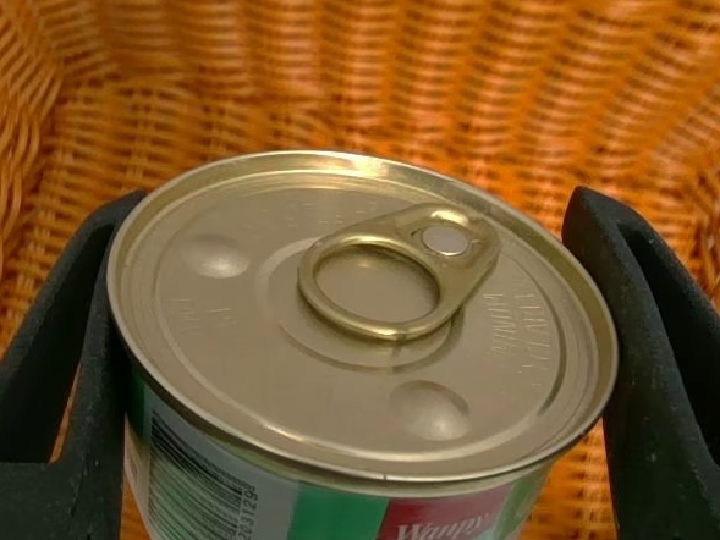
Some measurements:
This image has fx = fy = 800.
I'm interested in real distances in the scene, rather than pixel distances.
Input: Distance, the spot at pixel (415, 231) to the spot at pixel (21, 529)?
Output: 5.9 centimeters
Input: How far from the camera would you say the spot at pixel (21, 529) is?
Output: 7.0 centimeters
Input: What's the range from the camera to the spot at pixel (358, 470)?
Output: 8.1 centimeters
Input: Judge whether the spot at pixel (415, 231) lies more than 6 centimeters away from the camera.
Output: yep
